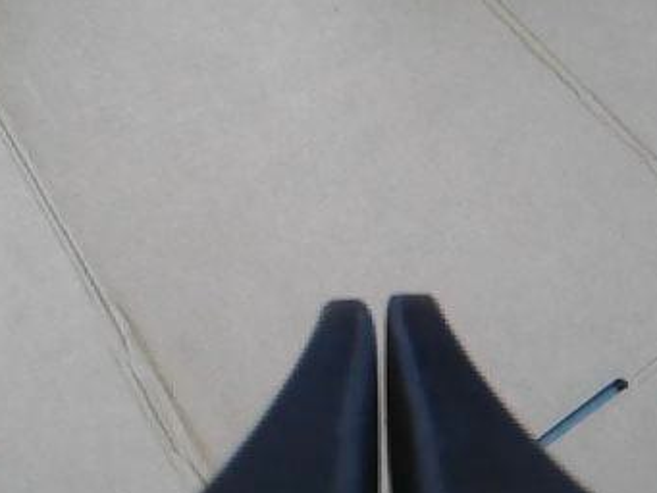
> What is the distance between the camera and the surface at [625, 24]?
14 in
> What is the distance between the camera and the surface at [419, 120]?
13 in
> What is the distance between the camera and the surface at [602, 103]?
13 in
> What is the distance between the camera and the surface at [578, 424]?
11 in
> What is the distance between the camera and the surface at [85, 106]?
13 in
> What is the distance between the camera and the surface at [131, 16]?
14 in
